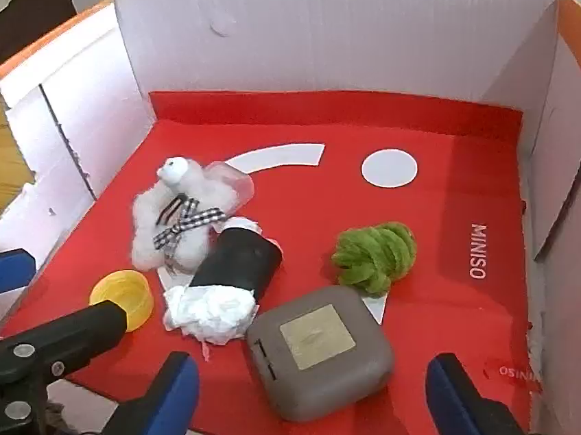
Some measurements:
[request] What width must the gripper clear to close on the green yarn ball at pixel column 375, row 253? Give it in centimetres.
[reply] 3.5 centimetres
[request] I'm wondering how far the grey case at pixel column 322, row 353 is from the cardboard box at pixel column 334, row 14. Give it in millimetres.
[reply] 183 millimetres
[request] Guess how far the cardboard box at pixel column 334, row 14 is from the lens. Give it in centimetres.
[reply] 21.3 centimetres
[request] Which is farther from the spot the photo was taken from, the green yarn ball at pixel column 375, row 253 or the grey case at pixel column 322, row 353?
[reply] The green yarn ball
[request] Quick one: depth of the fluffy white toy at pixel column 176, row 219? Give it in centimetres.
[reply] 20.2 centimetres
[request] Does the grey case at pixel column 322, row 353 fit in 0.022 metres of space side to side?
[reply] No
